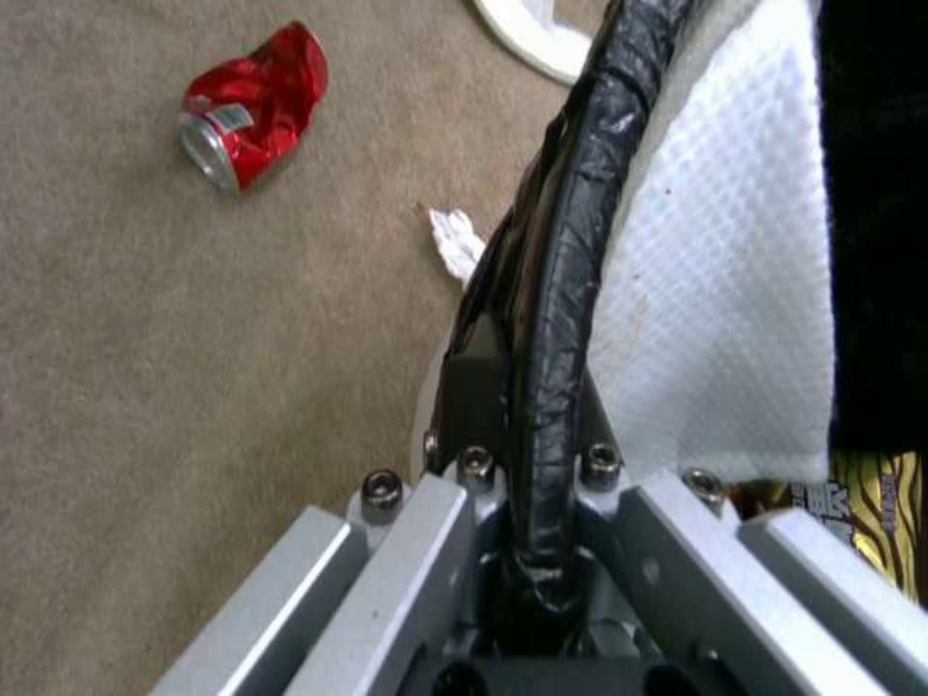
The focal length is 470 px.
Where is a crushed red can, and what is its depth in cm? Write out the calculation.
Pixel: (251, 107)
Edges: (190, 158), (322, 51)
Span in pixels = √((322 − 190)² + (158 − 51)²) = 170 px
Real span ≈ 12.9 cm
Distance from the camera = focal length × real span ÷ span in pixels = 470 × 12.9 ÷ 170 = 35.7 cm
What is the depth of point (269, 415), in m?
0.356
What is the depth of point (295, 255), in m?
0.399
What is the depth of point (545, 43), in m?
0.672
